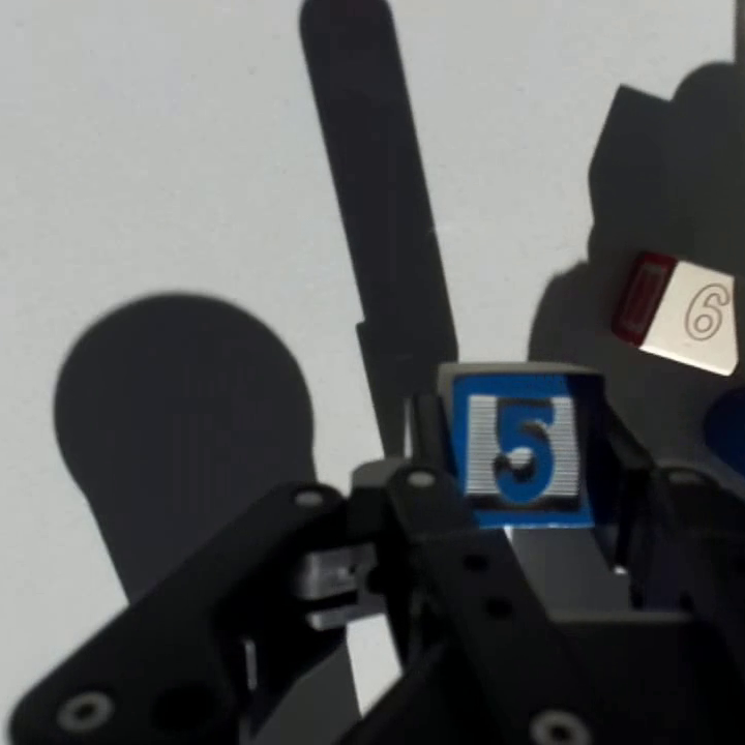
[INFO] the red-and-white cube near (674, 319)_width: 4 centimeters.
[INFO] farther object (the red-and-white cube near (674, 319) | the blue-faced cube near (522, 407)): The red-and-white cube.
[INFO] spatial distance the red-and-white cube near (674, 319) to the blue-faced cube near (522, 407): 11 centimeters.
